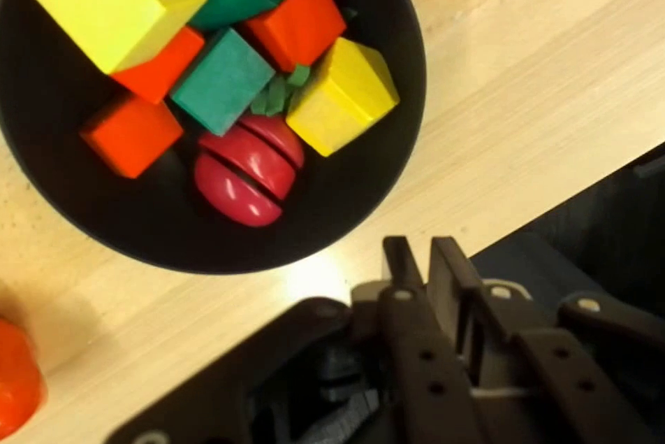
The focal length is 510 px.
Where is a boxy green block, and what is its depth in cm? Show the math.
Location: (220, 84)
Endpoints: (194, 118), (251, 47)
Size in the image = √((251 − 194)² + (118 − 47)²) = 91 px
Actual size ≈ 3.8 cm
Depth = focal length × actual size / size in the image = 510 × 3.8 / 91 = 21.3 cm
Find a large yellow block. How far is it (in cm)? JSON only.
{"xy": [112, 31], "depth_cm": 16.5}
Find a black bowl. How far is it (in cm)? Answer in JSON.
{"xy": [155, 230], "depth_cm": 23.7}
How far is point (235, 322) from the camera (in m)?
0.375
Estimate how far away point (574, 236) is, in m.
1.574
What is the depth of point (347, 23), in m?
0.239
